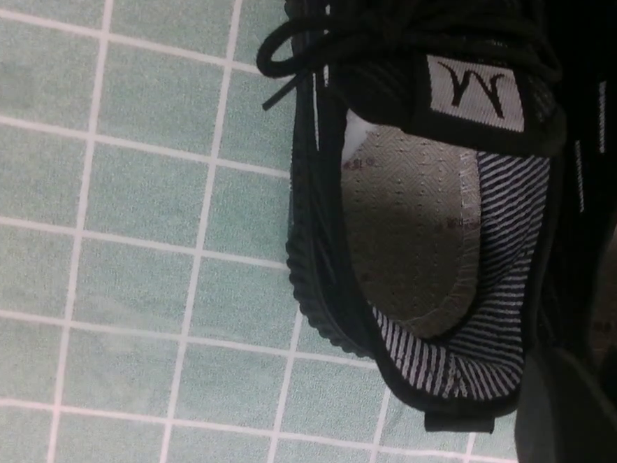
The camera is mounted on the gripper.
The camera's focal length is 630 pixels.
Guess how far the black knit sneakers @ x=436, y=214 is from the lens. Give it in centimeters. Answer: 24.6 centimeters
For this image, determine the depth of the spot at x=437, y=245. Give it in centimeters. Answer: 24.7 centimeters
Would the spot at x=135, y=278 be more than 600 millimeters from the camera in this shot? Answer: no
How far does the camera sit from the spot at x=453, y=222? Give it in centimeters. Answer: 24.6 centimeters
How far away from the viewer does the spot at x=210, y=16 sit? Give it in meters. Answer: 0.260 meters
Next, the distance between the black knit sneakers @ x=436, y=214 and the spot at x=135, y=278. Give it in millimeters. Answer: 132 millimeters
